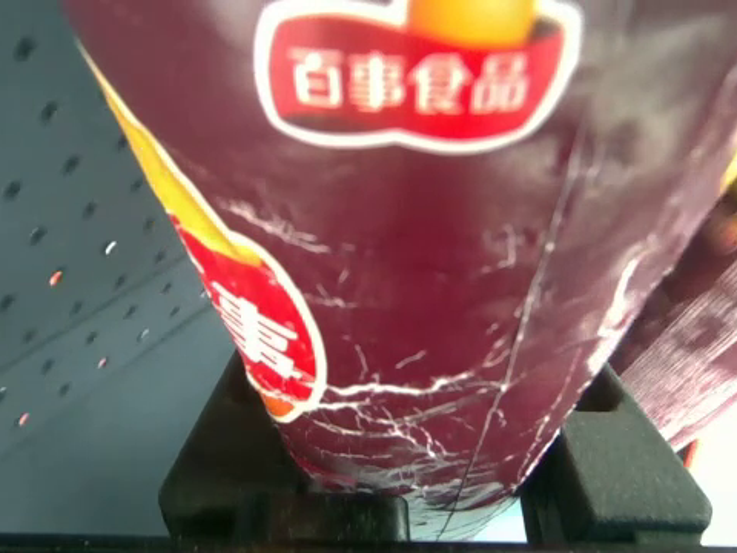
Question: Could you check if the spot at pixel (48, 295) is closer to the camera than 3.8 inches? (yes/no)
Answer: No

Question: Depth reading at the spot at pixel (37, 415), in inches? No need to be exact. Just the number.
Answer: 10

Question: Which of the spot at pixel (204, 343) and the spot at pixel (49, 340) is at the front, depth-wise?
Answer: spot at pixel (49, 340)

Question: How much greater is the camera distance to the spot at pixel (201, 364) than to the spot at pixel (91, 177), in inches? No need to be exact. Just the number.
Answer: 4

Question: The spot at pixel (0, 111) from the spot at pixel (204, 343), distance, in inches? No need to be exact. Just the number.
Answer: 7

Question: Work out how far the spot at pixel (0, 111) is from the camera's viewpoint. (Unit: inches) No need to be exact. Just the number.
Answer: 7

